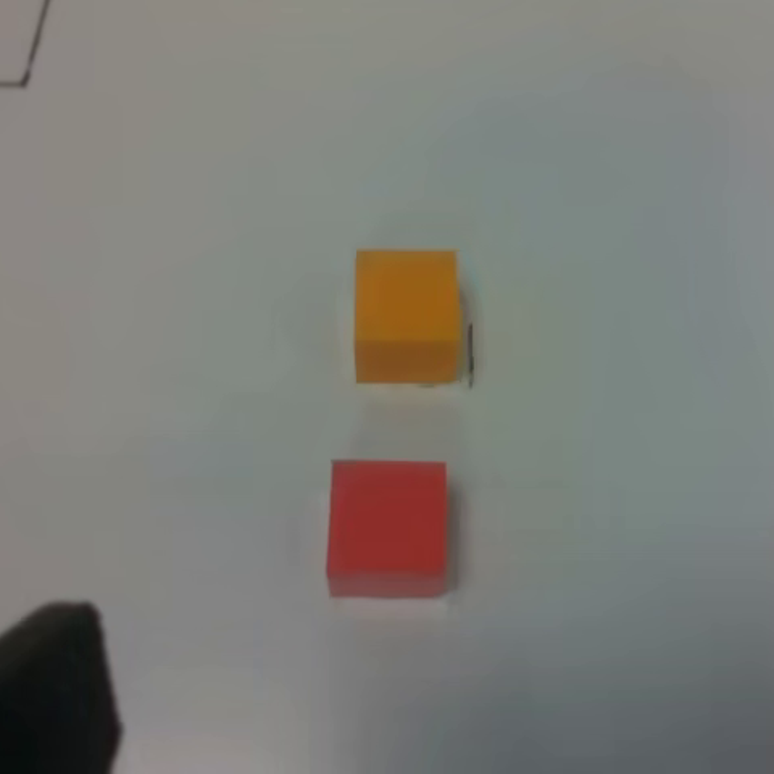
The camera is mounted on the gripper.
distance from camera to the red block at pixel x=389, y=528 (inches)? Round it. 13 in
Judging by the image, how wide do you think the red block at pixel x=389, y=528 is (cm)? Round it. 4 cm
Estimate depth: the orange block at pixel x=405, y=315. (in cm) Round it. 36 cm
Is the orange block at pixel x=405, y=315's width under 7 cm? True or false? true
